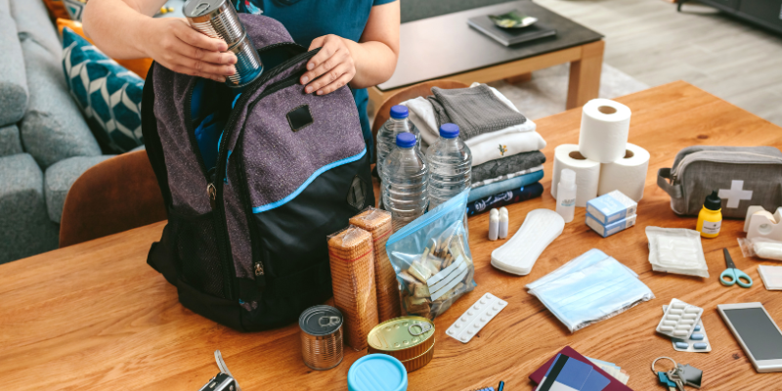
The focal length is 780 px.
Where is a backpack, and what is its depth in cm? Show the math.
Position in the image: (253, 184)
Opposite edges: (247, 330), (259, 17)
Size in the image = √((259 − 247)² + (330 − 17)²) = 313 px
Real size ≈ 42.8 cm
Depth = focal length × real size / size in the image = 780 × 42.8 / 313 = 106.7 cm
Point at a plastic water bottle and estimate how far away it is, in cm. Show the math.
Position in the image: (405, 182)
Opposite edges: (403, 226), (406, 132)
Size in the image = √((406 − 403)² + (226 − 132)²) = 94 px
Real size ≈ 14.3 cm
Depth = focal length × real size / size in the image = 780 × 14.3 / 94 = 118.7 cm
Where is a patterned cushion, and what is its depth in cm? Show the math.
Position in the image: (104, 93)
Opposite edges: (65, 27), (134, 147)
Size in the image = √((134 − 65)² + (147 − 27)²) = 138 px
Real size ≈ 34.8 cm
Depth = focal length × real size / size in the image = 780 × 34.8 / 138 = 196.7 cm
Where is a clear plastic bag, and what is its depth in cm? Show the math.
Position in the image: (433, 259)
Opposite edges: (420, 315), (449, 199)
Size in the image = √((449 − 420)² + (315 − 199)²) = 120 px
Real size ≈ 16.5 cm
Depth = focal length × real size / size in the image = 780 × 16.5 / 120 = 107.2 cm
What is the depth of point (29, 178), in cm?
177.5
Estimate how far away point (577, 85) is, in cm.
265.7
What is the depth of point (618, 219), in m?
1.247
